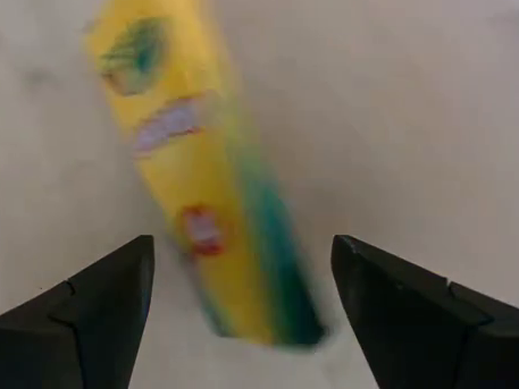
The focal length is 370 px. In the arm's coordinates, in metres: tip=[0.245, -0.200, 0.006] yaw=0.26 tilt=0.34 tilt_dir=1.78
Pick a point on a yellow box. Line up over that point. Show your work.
Yellow box: at (206, 175)
Spot straight below the gripper: (243, 248)
Error right in the image ≈ -0.011 m
Error up in the image ≈ 0.022 m
Image right, in the arm's axes = (cos(yaw), sin(yaw)) = (cos(0.26), sin(0.26)) = (0.966, 0.257)
Image up, in the arm's axes = (-sin(yaw), cos(yaw)) = (-0.257, 0.966)
Move = error right × image right + error up × image up = -0.011 × (0.966, 0.257) + 0.022 × (-0.257, 0.966) = (-0.016, 0.018) m
New position = tip + move = (0.245, -0.200) + (-0.016, 0.018) = (0.229, -0.182) m
Distance to move = √((-0.016)² + 0.018²) = 0.024 m
Lined up already (within 0.02 m)? 0.024 ≥ 0.02, so no
